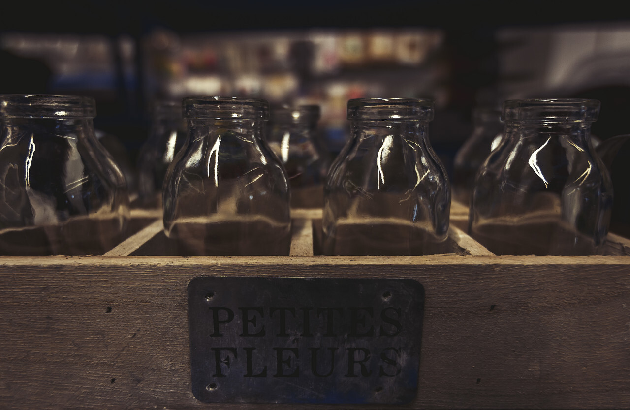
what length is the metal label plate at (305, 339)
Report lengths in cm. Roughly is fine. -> I'd guess 10 cm.
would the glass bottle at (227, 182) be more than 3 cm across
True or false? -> True
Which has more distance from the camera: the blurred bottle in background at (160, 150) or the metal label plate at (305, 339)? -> That would be the blurred bottle in background.
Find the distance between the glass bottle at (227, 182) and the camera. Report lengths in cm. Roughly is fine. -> Around 25 cm.
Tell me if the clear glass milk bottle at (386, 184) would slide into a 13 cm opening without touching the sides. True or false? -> True
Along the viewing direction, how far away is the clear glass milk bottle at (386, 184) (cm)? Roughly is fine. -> Maybe 25 cm.
